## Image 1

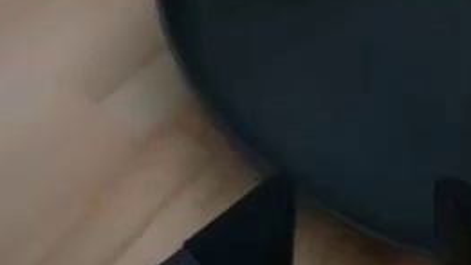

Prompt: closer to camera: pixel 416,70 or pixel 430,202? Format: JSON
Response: {"value": "pixel 430,202"}

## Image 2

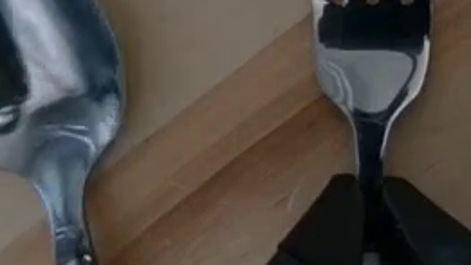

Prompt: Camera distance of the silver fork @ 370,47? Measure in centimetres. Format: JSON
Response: {"value_cm": 9}

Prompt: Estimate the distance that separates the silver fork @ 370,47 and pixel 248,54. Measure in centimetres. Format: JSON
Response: {"value_cm": 2}

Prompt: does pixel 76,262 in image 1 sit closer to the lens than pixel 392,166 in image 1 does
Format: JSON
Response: {"value": true}

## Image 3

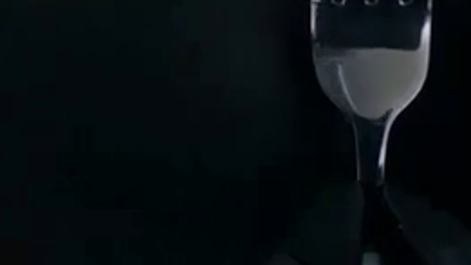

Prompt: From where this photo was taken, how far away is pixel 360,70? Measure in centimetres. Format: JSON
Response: {"value_cm": 11}

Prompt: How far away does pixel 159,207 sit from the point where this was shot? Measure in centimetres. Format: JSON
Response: {"value_cm": 12}

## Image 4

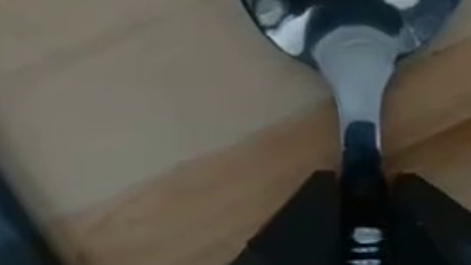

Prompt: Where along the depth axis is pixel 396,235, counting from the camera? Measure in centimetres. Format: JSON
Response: {"value_cm": 10}

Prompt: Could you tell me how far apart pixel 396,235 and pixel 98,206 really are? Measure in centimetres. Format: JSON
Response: {"value_cm": 6}

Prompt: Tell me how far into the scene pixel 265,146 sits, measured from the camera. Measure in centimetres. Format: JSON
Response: {"value_cm": 11}

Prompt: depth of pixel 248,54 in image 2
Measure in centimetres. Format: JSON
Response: {"value_cm": 10}

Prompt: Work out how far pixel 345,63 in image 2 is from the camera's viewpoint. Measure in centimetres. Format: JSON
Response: {"value_cm": 9}

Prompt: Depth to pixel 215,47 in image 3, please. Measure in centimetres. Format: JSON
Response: {"value_cm": 12}

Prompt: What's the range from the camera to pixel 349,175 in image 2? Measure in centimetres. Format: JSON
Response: {"value_cm": 10}

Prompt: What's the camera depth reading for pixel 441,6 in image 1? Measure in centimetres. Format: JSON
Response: {"value_cm": 30}

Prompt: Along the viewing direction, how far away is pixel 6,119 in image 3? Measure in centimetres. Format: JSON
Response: {"value_cm": 11}

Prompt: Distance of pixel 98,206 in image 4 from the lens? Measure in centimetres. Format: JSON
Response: {"value_cm": 12}

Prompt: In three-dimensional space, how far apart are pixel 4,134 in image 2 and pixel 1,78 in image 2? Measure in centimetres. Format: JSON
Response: {"value_cm": 1}

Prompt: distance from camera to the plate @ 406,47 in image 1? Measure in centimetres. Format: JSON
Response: {"value_cm": 28}

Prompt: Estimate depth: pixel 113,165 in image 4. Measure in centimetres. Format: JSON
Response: {"value_cm": 12}

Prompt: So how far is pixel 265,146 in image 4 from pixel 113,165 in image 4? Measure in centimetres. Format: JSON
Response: {"value_cm": 3}

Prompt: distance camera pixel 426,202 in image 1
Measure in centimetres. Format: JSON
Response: {"value_cm": 24}

